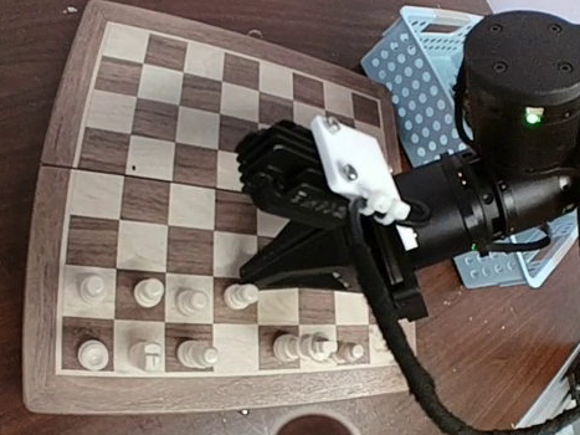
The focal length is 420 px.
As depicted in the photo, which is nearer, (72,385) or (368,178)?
(368,178)

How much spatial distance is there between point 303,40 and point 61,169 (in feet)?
0.886

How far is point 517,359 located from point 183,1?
528mm

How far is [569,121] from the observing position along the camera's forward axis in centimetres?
14.6

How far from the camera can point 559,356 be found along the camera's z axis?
0.486 metres

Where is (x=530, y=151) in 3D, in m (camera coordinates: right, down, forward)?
(0.106, -0.031, 0.164)

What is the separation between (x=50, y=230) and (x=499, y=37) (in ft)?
0.826

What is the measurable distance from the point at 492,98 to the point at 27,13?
33.3 cm

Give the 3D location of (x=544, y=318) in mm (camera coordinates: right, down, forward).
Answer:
(346, 133, 484)

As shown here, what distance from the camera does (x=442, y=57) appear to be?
51.3cm

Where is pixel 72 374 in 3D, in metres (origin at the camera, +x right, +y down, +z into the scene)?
(-0.122, 0.085, 0.201)

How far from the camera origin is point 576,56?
136mm

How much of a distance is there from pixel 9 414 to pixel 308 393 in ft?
0.649

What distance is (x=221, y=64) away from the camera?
1.015ft

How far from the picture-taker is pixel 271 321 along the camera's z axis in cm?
27.0

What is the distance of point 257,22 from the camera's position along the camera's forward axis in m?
0.374

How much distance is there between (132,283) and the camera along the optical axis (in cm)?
23.3

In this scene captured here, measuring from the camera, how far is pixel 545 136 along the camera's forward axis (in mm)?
154

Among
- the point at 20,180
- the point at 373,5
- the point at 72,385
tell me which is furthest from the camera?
the point at 373,5

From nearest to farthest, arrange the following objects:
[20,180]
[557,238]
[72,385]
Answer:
[72,385], [20,180], [557,238]

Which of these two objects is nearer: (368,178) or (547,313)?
(368,178)

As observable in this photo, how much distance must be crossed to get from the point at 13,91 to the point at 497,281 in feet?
1.455

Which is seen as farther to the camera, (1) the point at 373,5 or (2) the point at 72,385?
(1) the point at 373,5
